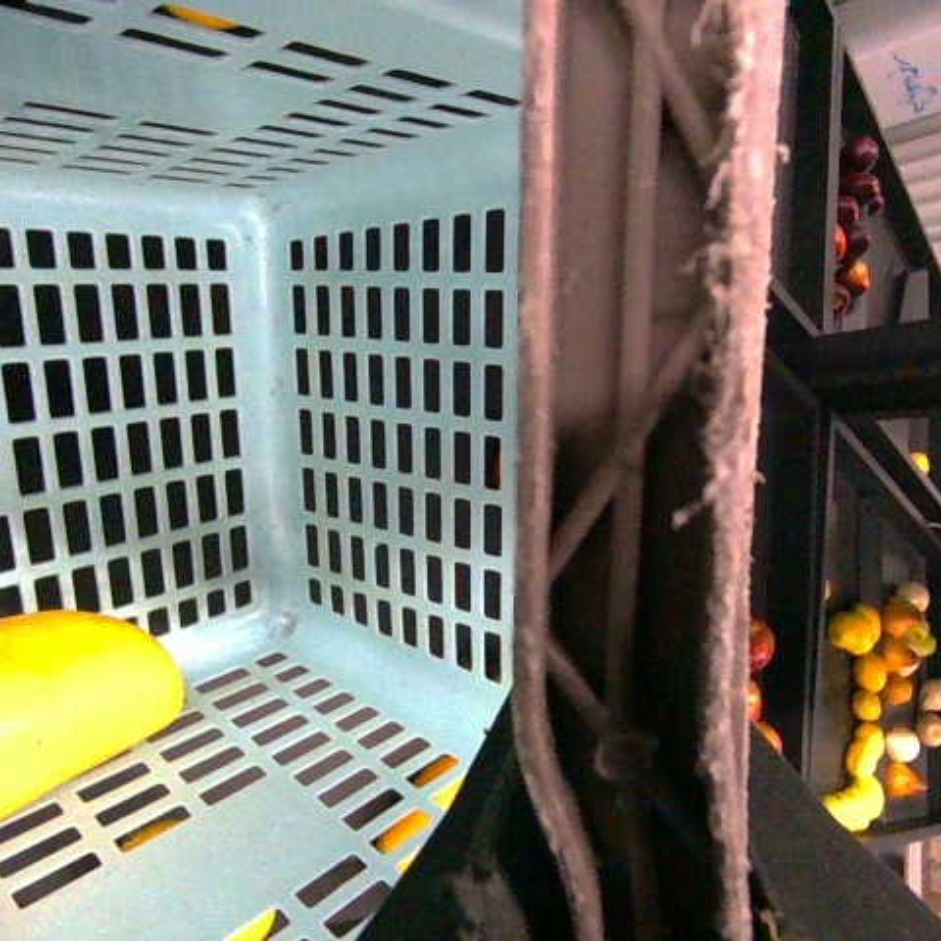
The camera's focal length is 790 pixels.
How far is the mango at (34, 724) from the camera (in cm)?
26.9
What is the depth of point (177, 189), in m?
0.302
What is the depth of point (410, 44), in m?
0.181
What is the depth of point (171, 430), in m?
0.325
